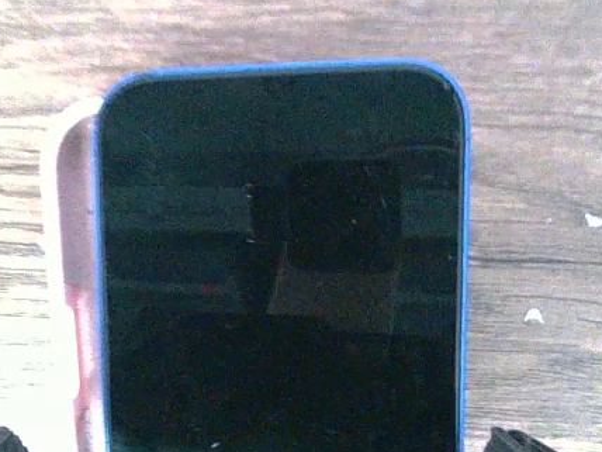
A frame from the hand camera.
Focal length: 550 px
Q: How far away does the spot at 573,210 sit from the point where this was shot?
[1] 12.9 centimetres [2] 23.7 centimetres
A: [1] 12.9 centimetres
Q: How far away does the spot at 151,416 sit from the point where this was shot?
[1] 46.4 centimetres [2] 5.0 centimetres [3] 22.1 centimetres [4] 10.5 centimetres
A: [4] 10.5 centimetres
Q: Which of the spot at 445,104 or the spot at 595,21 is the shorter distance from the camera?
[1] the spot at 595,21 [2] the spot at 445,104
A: [2] the spot at 445,104
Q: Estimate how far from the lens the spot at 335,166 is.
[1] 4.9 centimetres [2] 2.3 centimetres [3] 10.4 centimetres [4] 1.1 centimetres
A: [3] 10.4 centimetres
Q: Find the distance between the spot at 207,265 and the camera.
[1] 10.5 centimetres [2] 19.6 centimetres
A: [1] 10.5 centimetres
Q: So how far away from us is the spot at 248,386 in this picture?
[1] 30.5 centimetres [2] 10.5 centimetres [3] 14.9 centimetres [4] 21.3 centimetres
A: [2] 10.5 centimetres
